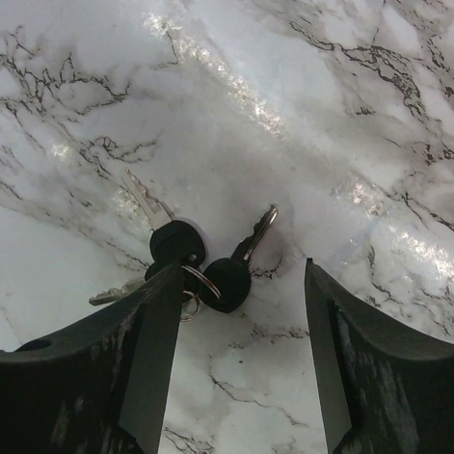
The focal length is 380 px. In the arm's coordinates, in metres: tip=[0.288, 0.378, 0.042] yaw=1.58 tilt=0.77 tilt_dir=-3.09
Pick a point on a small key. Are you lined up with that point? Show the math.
Small key: pixel (228, 273)
Spot straight below the gripper: (246, 263)
Gap right in the image ≈ -0.008 m
Gap up in the image ≈ -0.004 m
Image right, in the arm's axes = (cos(yaw), sin(yaw)) = (cos(1.58), sin(1.58)) = (-0.009, 1.000)
Image up, in the arm's axes = (-sin(yaw), cos(yaw)) = (-1.000, -0.009)
Move = gap right × image right + gap up × image up = -0.008 × (-0.009, 1.000) + (-0.004) × (-1.000, -0.009) = (0.004, -0.008) m
New position = tip + move = (0.288, 0.378) + (0.004, -0.008) = (0.292, 0.370) m
Length of the move = √(0.004² + (-0.008)²) = 0.009 m
Lined up (within 0.02 m)? 0.009 < 0.02, so yes
